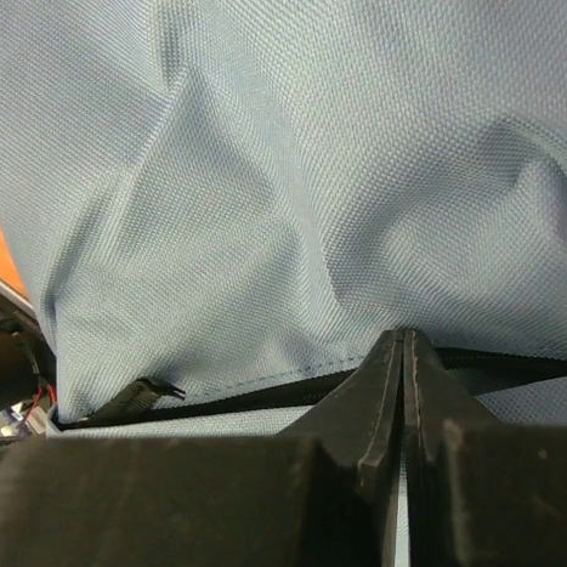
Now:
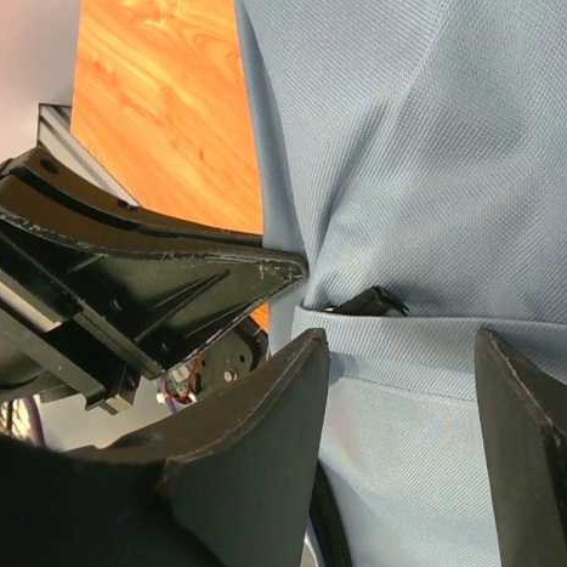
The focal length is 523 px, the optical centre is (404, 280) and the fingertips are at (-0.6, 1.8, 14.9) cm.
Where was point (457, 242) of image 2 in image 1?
[227, 307]
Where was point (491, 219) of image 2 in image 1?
[257, 278]
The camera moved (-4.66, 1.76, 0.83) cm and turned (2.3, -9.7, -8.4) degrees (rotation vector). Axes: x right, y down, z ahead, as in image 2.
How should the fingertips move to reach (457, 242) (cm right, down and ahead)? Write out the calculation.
Same point in image 1: (227, 307)
Lens distortion: small
With the camera's turn undone = (227, 307) rotated by (-2.3, 9.7, 8.4) degrees = (317, 308)
Disparity in x = 317 - 457 = -140 px
Pixels from centre = 317 - 404 = -87 px
Depth = (focal length · move right - pixels from centre · move ahead) / disparity = (523 · (-4.66) - (-87) · 0.83) / (-140) = (-2437.18 - (-72.21)) / (-140) = -2364.97 / (-140) = 16.9 cm
Right of the camera = (x - centre x) · depth / focal length = (457 - 404) · 16.9 / 523 = 1.7 cm
Down from the camera = (y - centre y) · depth / focal length = (242 - 280) · 16.9 / 523 = -1.2 cm
From the fingertips = (right, down, depth) - fingertips = (1.7, -1.2, 16.9) - (-0.6, 1.8, 14.9) = (2.3, -3.0, 2.0) cm
Between the fingers? no
